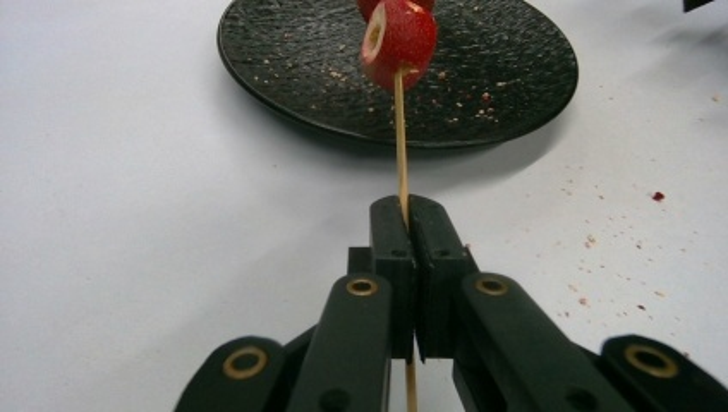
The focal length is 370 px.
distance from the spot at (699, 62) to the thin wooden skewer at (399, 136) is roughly 29.4 cm
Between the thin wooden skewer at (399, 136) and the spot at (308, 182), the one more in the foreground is the thin wooden skewer at (399, 136).
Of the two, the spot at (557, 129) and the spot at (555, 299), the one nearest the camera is the spot at (555, 299).
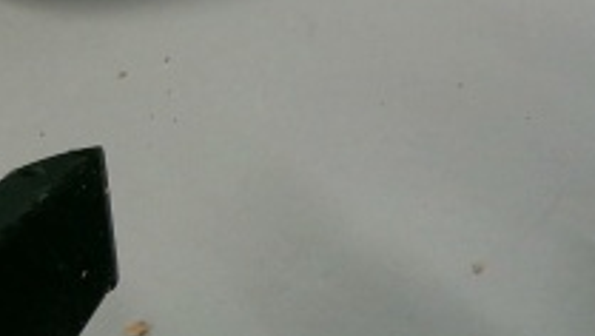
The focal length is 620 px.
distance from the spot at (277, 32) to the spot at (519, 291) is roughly 9.2 cm
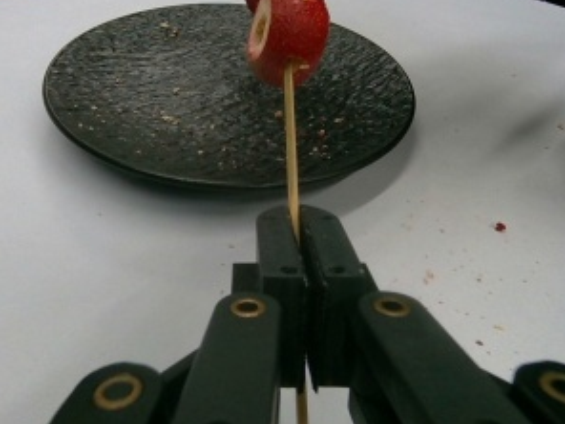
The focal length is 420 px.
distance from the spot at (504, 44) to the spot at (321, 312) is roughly 38.3 cm
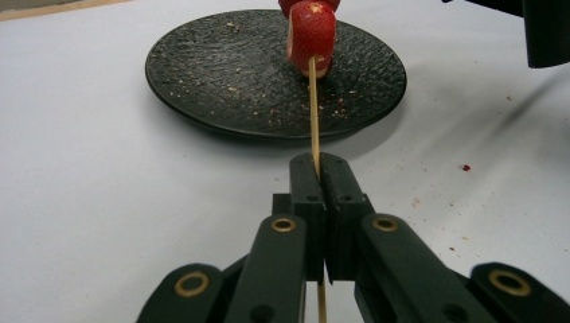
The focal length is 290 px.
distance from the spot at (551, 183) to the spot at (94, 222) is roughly 28.0 cm
